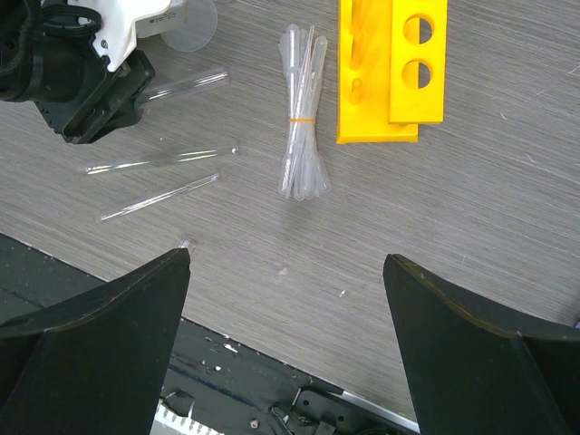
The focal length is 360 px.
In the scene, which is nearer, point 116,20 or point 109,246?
point 116,20

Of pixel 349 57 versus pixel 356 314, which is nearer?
pixel 349 57

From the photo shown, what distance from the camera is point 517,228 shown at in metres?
0.343

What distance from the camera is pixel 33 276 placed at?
0.407m

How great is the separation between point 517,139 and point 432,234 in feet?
0.392

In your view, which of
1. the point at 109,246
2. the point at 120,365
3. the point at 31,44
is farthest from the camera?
the point at 109,246

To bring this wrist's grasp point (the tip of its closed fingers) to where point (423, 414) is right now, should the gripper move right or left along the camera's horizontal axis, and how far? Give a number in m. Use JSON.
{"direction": "right", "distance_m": 0.042}

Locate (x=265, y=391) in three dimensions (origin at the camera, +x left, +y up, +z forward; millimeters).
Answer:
(29, -191, 387)

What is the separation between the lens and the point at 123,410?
9.3 cm

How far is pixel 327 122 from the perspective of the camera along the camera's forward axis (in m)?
0.355

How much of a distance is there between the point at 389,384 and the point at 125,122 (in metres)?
0.380

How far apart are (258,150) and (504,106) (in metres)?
0.241

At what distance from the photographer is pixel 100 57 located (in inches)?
9.84

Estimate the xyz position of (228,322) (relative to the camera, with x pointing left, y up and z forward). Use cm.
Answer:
(6.8, -11.4, 38.5)

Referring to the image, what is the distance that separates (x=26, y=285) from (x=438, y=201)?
1.530ft

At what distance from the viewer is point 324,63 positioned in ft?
1.148

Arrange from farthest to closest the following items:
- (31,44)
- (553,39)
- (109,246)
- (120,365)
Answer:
(109,246) > (553,39) > (31,44) > (120,365)

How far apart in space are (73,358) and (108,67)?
241 mm

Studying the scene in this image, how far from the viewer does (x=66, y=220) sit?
0.396 metres

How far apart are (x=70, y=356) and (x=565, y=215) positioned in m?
0.408

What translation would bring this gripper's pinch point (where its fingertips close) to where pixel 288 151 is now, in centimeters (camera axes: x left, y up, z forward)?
(0.0, 8.0, 19.1)

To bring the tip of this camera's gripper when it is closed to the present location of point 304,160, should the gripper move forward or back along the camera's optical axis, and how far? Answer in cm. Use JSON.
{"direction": "forward", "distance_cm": 18.6}

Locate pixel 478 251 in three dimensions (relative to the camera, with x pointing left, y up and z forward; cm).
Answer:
(-18.6, -3.4, 34.9)

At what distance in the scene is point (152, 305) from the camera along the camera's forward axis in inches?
4.39

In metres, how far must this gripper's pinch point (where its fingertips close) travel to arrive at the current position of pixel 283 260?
0.224

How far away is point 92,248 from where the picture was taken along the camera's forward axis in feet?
1.297
